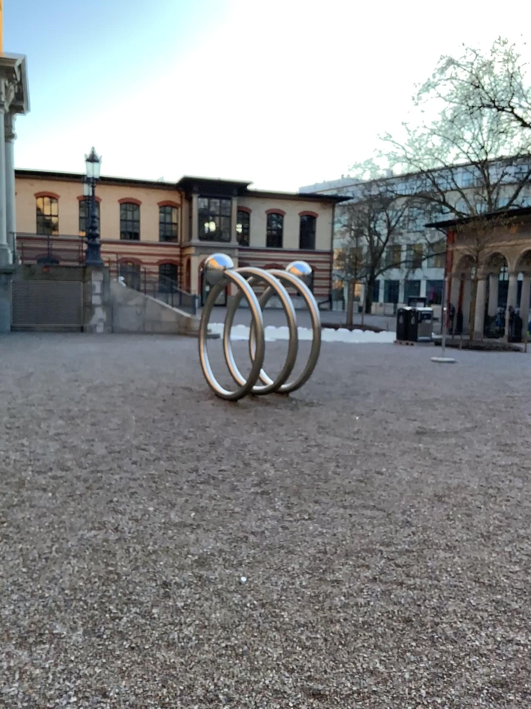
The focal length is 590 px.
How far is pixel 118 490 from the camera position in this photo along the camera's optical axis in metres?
4.59

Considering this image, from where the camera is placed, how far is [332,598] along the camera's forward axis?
3.12 meters

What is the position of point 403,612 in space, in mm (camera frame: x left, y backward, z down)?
(-711, -3016, 1351)

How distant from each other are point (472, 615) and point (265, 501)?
1.86 metres

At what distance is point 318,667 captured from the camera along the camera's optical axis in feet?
8.40

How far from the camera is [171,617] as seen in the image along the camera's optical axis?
9.45 feet

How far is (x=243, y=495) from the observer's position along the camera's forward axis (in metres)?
4.62

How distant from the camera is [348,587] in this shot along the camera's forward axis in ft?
10.7

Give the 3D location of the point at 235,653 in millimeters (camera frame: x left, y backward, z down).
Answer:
(130, -2627, 1361)

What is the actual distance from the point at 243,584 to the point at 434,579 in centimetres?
110

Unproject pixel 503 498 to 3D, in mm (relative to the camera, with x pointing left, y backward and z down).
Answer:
(-1922, -4758, 1219)

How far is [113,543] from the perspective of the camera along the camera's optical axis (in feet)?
12.1

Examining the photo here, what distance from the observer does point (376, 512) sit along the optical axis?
14.5 feet

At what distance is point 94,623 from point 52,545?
0.95 m

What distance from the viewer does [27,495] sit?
444 cm
